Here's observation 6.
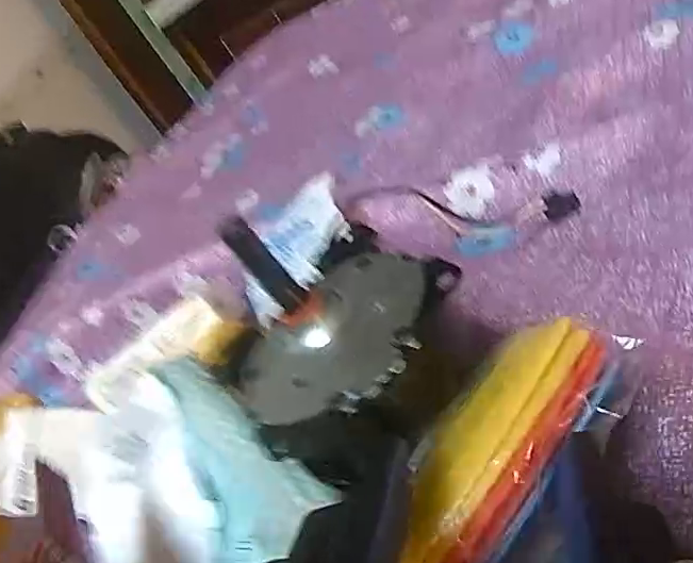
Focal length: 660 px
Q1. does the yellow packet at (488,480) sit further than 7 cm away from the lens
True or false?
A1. true

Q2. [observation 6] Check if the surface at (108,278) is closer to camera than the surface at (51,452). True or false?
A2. false

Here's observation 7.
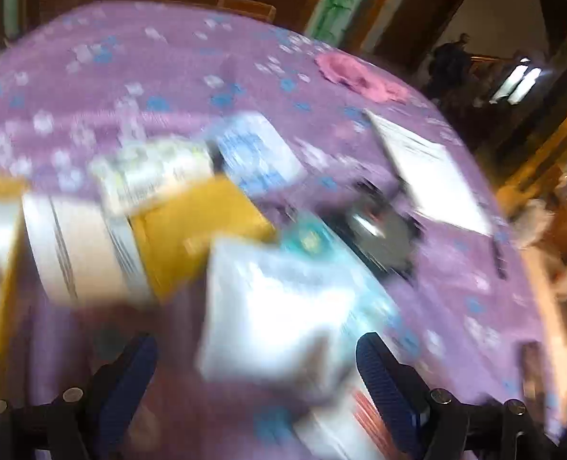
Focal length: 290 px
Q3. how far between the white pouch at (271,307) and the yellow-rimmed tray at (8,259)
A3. In the real scene, the white pouch at (271,307) and the yellow-rimmed tray at (8,259) are separated by 13.0 cm, point to point.

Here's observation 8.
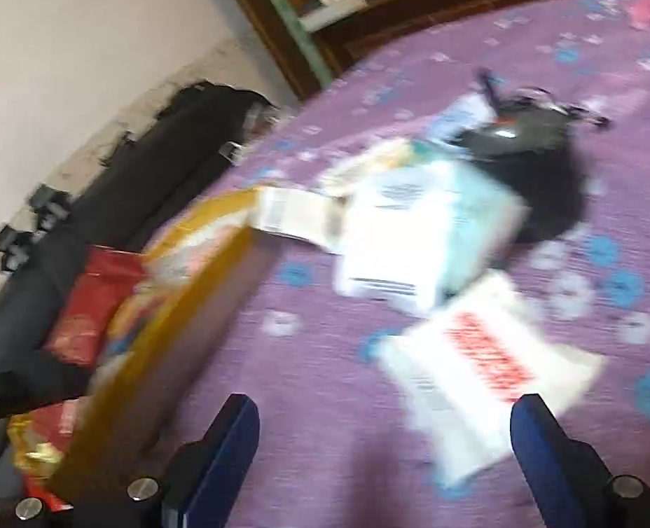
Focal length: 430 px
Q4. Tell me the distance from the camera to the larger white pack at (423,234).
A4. Measured from the camera, the larger white pack at (423,234) is 21.1 cm away.

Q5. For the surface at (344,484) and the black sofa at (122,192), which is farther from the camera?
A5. Comparing how far the surface at (344,484) and the black sofa at (122,192) are from the camera, the farther is the black sofa at (122,192).

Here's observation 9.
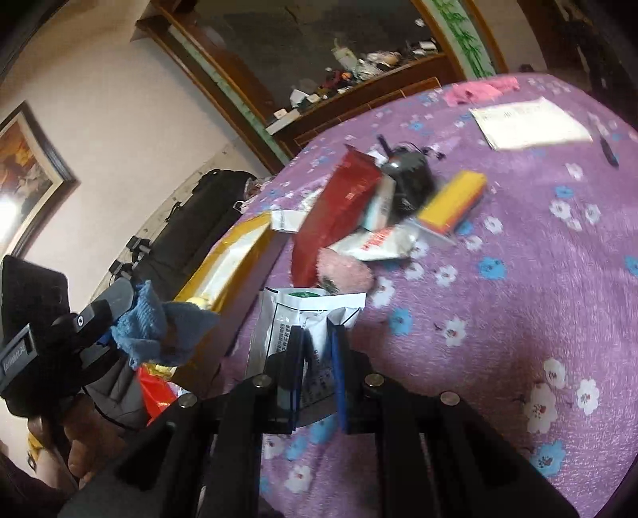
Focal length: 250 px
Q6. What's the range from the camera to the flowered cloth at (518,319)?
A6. Along the camera's viewing axis, the flowered cloth at (518,319) is 11.6 cm out.

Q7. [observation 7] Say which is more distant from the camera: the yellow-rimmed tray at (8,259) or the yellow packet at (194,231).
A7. Between the yellow-rimmed tray at (8,259) and the yellow packet at (194,231), the one lying at greater depth is the yellow packet.

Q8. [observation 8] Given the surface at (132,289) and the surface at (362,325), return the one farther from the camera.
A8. Between the surface at (362,325) and the surface at (132,289), the one that lies farther from the camera is the surface at (132,289).

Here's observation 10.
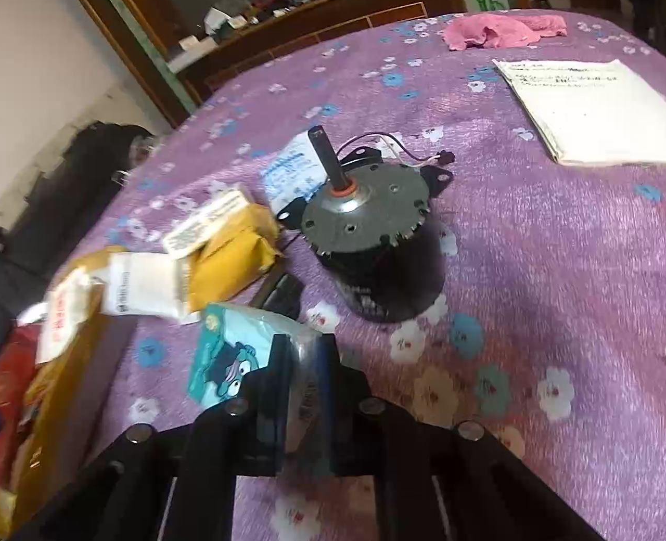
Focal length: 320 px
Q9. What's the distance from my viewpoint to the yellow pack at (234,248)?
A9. The yellow pack at (234,248) has a depth from the camera of 18.3 cm.

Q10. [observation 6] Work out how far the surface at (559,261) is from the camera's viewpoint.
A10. In camera coordinates, the surface at (559,261) has a depth of 20.7 cm.

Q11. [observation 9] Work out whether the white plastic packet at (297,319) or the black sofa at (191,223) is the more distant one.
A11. Of the two, the white plastic packet at (297,319) and the black sofa at (191,223), the farther is the black sofa.

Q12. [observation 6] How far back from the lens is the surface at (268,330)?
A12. From where the picture was taken, the surface at (268,330) is about 18.0 cm away.

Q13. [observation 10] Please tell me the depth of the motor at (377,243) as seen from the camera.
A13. The camera depth at the motor at (377,243) is 11.5 cm.

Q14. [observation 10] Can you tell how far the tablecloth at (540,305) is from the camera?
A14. The tablecloth at (540,305) has a depth from the camera of 12.5 cm.

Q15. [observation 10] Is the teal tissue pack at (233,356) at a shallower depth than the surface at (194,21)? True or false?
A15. true

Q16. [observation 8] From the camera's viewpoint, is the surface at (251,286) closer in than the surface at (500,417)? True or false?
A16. false

